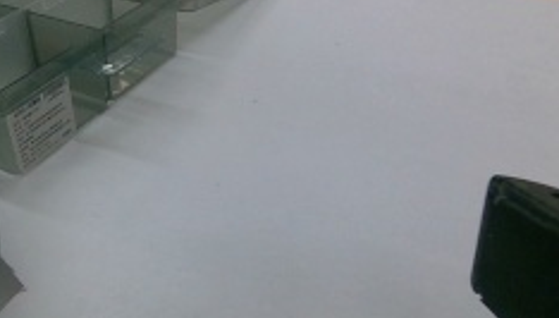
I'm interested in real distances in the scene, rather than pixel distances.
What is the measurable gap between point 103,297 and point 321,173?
101 millimetres

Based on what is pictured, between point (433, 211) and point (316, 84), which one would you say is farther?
point (316, 84)

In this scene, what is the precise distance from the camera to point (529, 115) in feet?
0.87

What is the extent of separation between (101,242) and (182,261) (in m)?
0.03

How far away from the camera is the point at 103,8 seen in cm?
28.4

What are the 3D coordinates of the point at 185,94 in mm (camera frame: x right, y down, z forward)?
(-48, -32, 258)

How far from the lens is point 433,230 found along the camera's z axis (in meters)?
0.20

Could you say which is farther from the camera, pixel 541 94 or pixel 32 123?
pixel 541 94

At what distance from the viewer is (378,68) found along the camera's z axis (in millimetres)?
292

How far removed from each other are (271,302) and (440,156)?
4.26 inches

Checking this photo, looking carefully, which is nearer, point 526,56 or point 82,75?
point 82,75

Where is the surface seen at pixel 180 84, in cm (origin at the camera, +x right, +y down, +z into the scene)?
(-5.1, -3.8, 26.4)

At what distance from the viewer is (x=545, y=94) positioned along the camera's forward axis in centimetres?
28.2

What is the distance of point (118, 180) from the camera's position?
0.20 metres

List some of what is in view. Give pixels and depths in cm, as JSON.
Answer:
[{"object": "white label", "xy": [41, 123], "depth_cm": 19.8}]

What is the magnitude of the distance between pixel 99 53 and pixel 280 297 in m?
0.13

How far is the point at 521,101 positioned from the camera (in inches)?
10.83

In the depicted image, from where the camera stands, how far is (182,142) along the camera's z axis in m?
0.23
